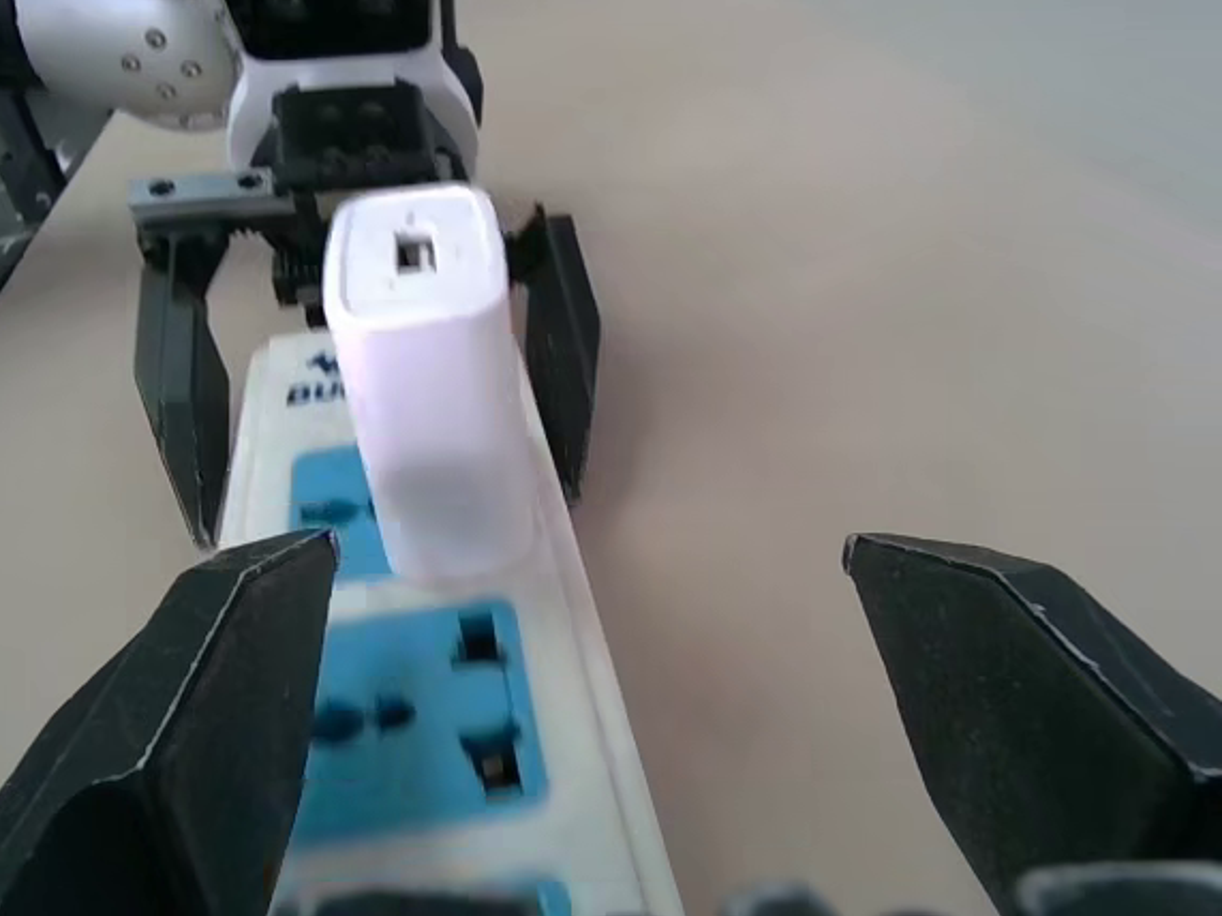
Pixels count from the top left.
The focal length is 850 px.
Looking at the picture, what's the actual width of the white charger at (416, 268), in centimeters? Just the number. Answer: 2.5
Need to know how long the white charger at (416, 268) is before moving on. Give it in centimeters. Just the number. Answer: 6.3
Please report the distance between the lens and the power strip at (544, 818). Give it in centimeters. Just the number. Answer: 11.0
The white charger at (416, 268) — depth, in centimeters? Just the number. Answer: 12.3
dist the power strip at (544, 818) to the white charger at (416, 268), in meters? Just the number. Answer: 0.078
